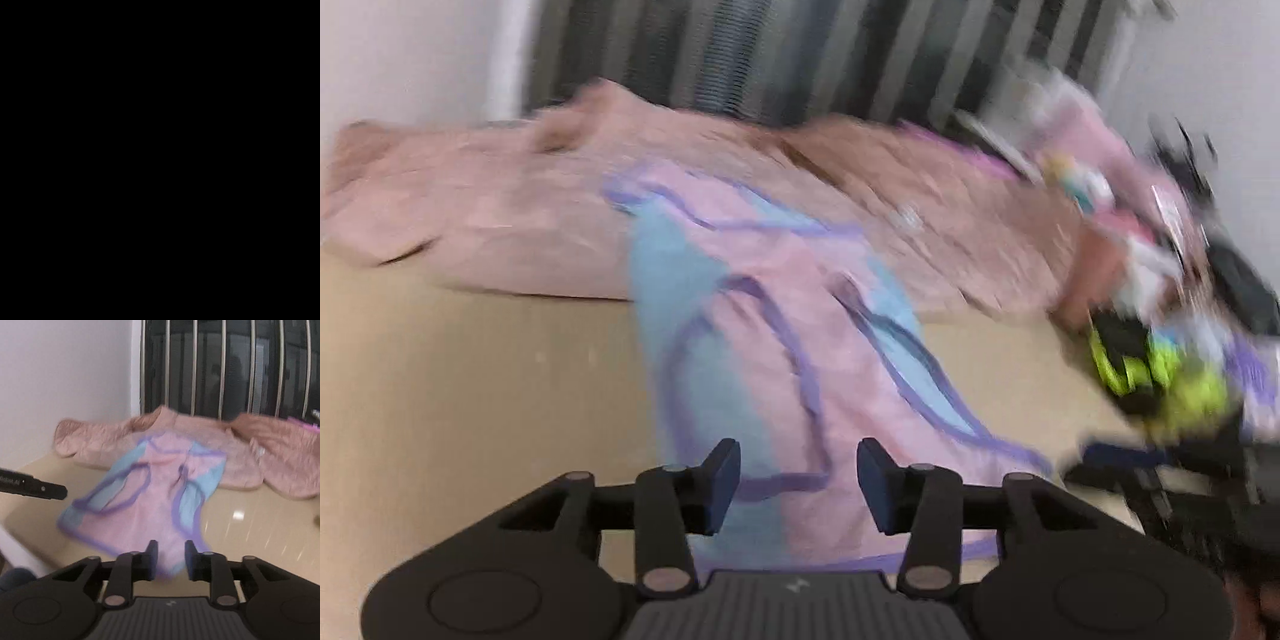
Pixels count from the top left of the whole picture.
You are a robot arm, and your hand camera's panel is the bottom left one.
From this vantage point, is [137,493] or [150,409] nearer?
[137,493]

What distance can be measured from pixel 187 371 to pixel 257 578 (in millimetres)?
958

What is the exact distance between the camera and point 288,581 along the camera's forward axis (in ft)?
0.174

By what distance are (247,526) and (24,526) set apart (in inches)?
14.71

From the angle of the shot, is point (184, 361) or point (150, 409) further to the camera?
point (150, 409)

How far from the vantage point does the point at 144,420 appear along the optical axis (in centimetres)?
81.4

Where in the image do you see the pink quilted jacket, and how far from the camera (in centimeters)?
(287, 458), 49.6 centimeters

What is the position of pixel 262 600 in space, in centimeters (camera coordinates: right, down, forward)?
(3.3, 3.9, 4.6)

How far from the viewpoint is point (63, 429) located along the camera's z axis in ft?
2.185

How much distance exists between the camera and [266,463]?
45.7 cm

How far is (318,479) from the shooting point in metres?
0.324

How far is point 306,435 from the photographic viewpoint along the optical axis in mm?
456

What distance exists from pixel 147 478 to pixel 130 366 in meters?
0.881

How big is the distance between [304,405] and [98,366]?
94.8 centimetres

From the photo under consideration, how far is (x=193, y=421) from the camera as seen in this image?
2.759 feet

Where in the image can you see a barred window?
(249, 365)

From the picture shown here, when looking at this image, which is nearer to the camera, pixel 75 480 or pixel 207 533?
pixel 207 533

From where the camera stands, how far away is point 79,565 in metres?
0.077

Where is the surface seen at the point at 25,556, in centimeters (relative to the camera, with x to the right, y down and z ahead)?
(-20.6, 10.7, 21.7)
